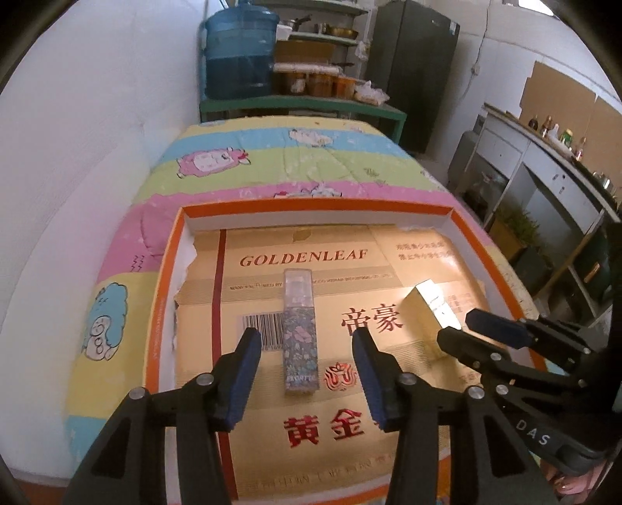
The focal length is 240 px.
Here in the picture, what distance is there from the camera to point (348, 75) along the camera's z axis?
1.462 meters

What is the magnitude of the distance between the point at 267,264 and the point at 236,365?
0.385ft

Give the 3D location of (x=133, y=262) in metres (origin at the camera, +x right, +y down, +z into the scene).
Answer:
(-0.168, -0.009, 0.185)

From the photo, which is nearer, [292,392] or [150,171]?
[292,392]

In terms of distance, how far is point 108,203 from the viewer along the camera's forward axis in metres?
0.199

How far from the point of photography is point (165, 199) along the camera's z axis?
249 mm

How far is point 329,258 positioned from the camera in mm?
208

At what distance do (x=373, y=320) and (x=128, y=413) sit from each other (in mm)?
161

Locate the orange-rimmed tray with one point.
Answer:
(311,205)

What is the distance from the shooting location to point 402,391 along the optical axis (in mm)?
71

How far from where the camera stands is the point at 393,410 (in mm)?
65

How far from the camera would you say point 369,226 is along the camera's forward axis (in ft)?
0.802

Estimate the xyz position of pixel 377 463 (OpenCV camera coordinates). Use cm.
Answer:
(4.3, 11.8, 10.7)

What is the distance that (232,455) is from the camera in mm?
104

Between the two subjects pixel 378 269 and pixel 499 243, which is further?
pixel 499 243

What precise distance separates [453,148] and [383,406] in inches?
91.93

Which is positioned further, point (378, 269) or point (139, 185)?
point (139, 185)

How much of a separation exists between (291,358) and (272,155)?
0.321m
